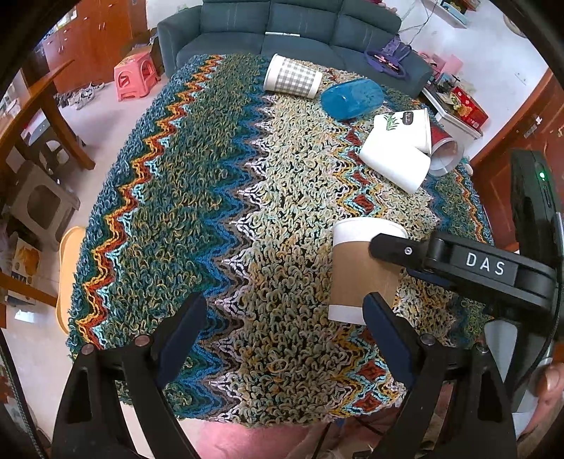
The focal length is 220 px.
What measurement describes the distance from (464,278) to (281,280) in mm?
147

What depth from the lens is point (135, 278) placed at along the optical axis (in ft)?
0.54

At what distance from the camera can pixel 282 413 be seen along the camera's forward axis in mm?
141

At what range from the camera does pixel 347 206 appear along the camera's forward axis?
0.24 m

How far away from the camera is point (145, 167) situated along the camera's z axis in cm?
21.1

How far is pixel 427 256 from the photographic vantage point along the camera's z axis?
0.10 meters

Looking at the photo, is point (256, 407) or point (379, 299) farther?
point (256, 407)

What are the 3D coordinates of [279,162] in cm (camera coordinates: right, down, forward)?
(-0.4, -8.5, 24.2)

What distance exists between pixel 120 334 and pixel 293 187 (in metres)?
0.23

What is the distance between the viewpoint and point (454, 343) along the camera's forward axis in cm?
18.7

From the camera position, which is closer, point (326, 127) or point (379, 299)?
point (379, 299)

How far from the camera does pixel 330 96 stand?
27.1 cm

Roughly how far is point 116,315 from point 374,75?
5.538ft

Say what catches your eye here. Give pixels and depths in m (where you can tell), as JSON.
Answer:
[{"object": "blue cup", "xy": [352, 97], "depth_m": 0.264}, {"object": "leaf-print cup", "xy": [405, 129], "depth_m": 0.231}, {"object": "red cup", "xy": [444, 149]}, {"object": "checked cup", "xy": [292, 76], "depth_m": 0.261}, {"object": "sofa", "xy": [282, 31]}, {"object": "plain white cup", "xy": [397, 160], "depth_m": 0.225}]

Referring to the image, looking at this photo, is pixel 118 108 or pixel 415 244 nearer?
pixel 415 244

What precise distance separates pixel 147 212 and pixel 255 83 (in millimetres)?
289

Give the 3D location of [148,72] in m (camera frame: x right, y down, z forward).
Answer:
(-1.049, -1.271, 1.080)

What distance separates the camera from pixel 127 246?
0.17 metres
